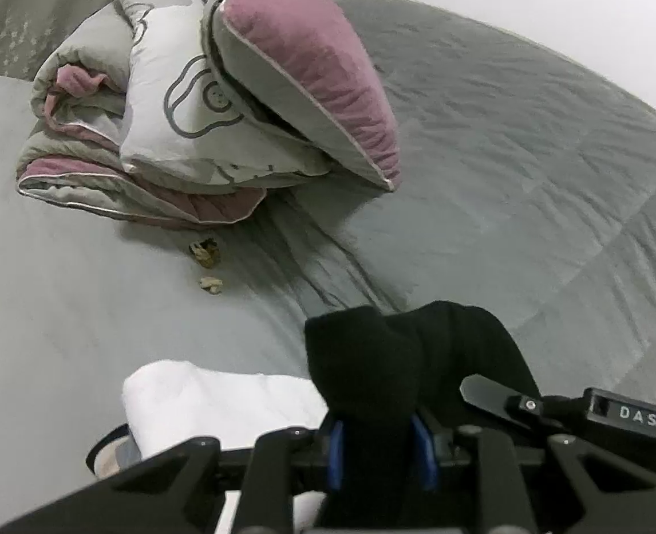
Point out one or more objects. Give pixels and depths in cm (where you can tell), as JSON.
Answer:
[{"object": "folded quilt", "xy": [214, 106], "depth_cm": 62.0}, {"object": "black garment", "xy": [373, 369]}, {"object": "bed", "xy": [544, 216], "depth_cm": 55.2}, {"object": "folded white garment", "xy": [214, 404], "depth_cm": 31.1}]

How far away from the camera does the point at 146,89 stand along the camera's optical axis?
568 millimetres

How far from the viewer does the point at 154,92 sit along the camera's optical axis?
1.879 feet

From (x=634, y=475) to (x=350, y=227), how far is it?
0.650 metres

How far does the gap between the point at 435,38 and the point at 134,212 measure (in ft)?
2.262

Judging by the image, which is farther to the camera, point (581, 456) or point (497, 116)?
point (497, 116)

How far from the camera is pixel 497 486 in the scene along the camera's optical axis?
6.8cm

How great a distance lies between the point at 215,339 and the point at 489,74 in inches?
25.75

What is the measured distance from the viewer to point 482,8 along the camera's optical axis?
2.735ft

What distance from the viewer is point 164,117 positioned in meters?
0.576

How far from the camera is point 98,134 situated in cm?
61.7

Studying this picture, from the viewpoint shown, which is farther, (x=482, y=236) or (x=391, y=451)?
(x=482, y=236)

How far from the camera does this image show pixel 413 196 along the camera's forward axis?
67.3 cm

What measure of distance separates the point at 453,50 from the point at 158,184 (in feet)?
2.037

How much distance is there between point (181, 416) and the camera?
0.283m

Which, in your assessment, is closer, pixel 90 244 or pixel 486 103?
pixel 90 244

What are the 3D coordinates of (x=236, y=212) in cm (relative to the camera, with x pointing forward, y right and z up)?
(78.5, -17.4, 10.4)

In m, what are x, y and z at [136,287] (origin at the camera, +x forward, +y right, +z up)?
(0.562, -0.274, -0.024)
